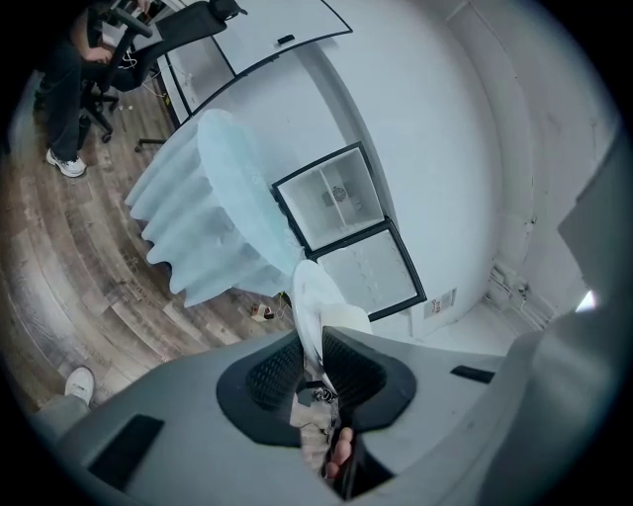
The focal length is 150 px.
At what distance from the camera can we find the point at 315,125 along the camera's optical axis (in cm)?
94.9

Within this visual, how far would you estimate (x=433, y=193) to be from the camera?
1075 millimetres

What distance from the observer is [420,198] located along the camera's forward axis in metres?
1.096

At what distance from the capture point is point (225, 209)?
1.074 feet

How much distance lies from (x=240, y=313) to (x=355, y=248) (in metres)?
1.044

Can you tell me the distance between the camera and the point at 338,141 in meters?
1.007

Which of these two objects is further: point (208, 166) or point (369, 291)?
point (369, 291)

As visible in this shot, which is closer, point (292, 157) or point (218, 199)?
point (218, 199)

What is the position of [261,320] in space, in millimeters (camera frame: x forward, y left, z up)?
(1231, 490, -609)

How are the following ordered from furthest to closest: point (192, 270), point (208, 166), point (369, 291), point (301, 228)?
point (301, 228) → point (369, 291) → point (192, 270) → point (208, 166)

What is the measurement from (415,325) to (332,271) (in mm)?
2110

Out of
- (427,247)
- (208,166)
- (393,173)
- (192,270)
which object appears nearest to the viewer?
(208,166)

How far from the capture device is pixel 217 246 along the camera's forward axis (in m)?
0.377

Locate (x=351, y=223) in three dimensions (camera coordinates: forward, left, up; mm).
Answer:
(840, -204, 169)

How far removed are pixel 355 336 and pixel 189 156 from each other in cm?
52.0

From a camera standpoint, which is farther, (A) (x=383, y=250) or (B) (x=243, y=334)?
(B) (x=243, y=334)

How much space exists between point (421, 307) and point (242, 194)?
91.02 inches

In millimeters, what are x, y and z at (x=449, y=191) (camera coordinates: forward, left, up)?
(1058, -1240, 577)

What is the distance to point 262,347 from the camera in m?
0.073

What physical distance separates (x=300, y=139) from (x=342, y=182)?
1.866 feet

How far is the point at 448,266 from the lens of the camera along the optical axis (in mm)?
1421

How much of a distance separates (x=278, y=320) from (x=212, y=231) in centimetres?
140.9

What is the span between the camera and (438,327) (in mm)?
1986
